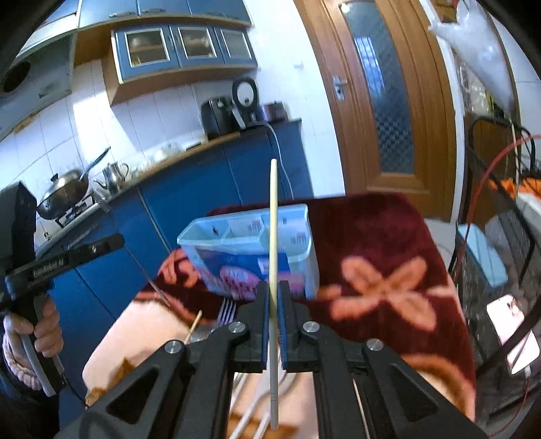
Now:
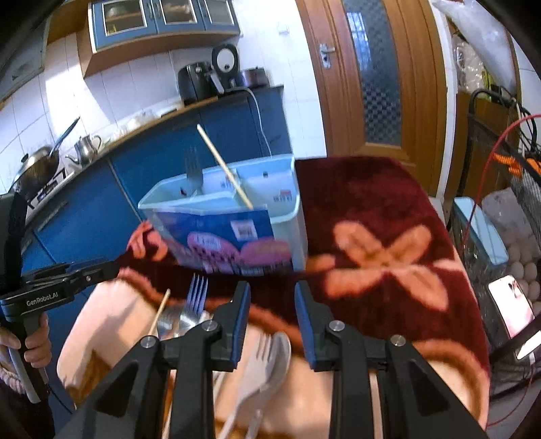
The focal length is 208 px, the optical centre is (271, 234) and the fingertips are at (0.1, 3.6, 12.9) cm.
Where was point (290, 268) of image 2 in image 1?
[303, 296]
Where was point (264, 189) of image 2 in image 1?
[284, 233]
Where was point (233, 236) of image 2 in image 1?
[258, 270]
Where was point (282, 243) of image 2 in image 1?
[297, 277]
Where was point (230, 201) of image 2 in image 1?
[257, 244]
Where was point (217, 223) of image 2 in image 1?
[246, 259]
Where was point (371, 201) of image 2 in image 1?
[375, 237]
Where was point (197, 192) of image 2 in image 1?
[228, 233]
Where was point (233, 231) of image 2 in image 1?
[259, 267]
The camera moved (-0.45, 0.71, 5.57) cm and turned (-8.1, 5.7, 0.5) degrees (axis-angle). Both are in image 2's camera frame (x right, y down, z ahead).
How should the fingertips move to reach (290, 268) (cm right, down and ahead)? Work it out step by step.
Match in image 1: (303, 296)
Lens distortion: small
Corrected for the turn = (303, 296) rotated by (8.1, -5.7, -0.5) degrees = (282, 264)
Parallax in x = 282 - 290 = -8 px, too small to triangulate
Depth ≈ 23.4 cm
Right of the camera = (x - centre x) × depth / focal length = (290 - 271) × 23.4 / 208 = 2.1 cm
Down from the camera = (y - centre y) × depth / focal length = (268 - 234) × 23.4 / 208 = 3.8 cm
From the fingertips = (right, down, depth) - fingertips = (2.1, 3.8, 23.4) - (0.1, 3.6, 12.9) = (2.0, 0.2, 10.5) cm
Would closing now pinch that exact spot? no
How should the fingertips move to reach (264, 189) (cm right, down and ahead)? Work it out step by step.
Match in image 1: (284, 233)
Lens distortion: too large to triangulate
Depth ≈ 23.2 cm
Right of the camera = (x - centre x) × depth / focal length = (264 - 271) × 23.2 / 208 = -0.8 cm
Down from the camera = (y - centre y) × depth / focal length = (189 - 234) × 23.2 / 208 = -5.0 cm
From the fingertips = (right, down, depth) - fingertips = (-0.8, -5.0, 23.2) - (0.1, 3.6, 12.9) = (-0.9, -8.6, 10.3) cm
Would closing now pinch that exact spot? no
